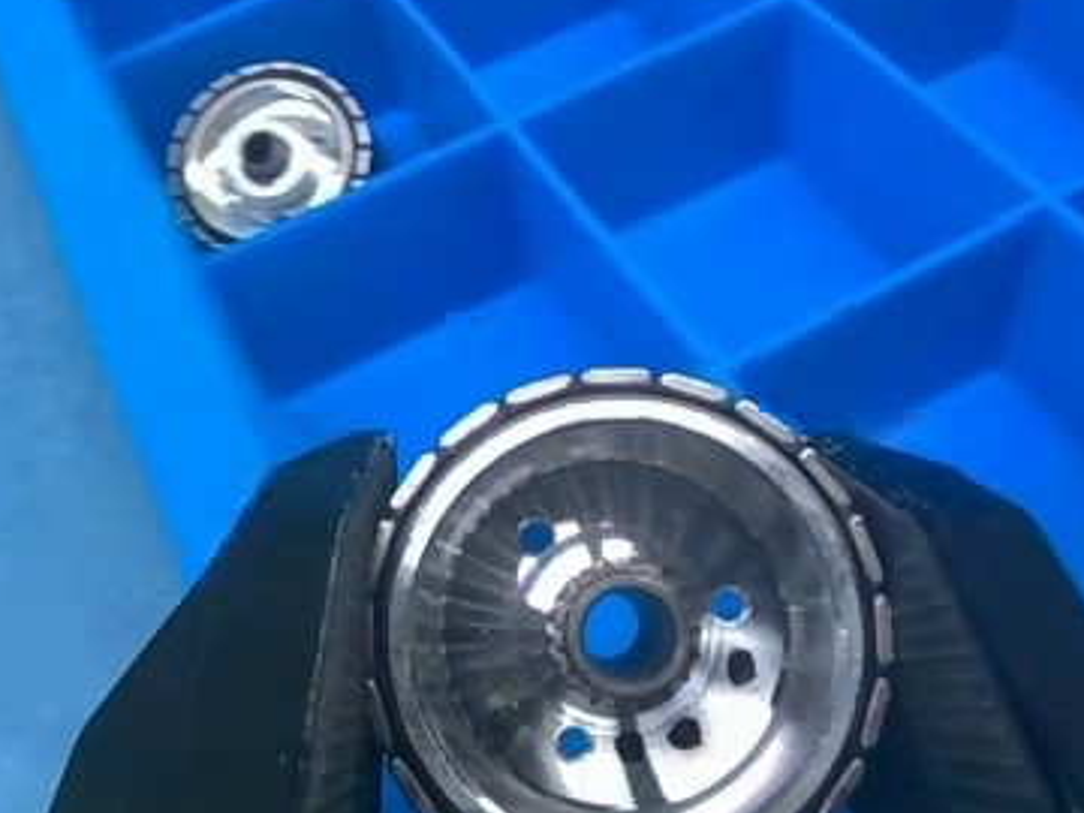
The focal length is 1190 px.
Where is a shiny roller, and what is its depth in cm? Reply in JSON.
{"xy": [627, 685], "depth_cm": 8.3}
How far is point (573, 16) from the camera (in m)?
0.234
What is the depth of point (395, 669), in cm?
8.2
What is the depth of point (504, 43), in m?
0.232
